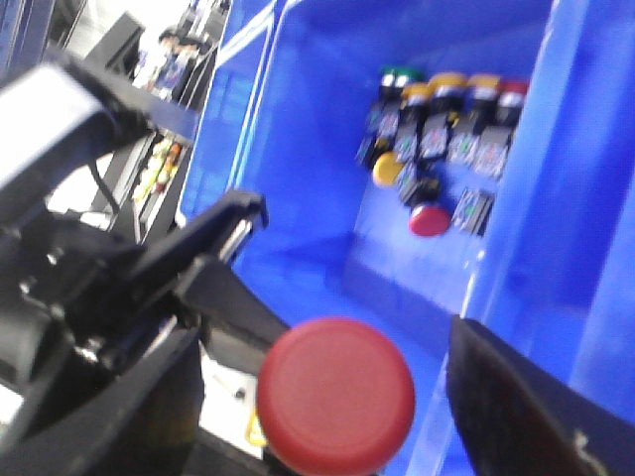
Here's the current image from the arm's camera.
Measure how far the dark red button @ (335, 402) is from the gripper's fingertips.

It measures 0.6 inches.

